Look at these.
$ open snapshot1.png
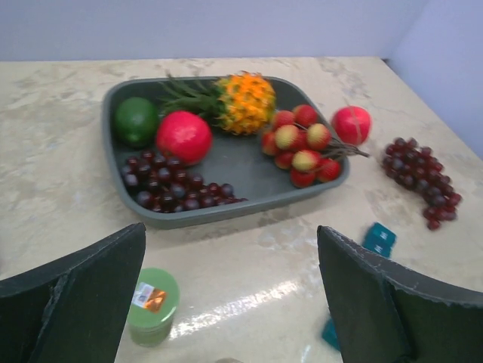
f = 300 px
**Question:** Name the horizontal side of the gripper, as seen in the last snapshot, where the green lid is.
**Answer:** left

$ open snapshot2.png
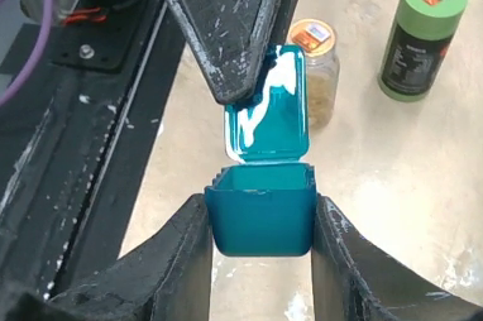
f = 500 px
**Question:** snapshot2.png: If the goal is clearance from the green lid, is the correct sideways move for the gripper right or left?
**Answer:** left

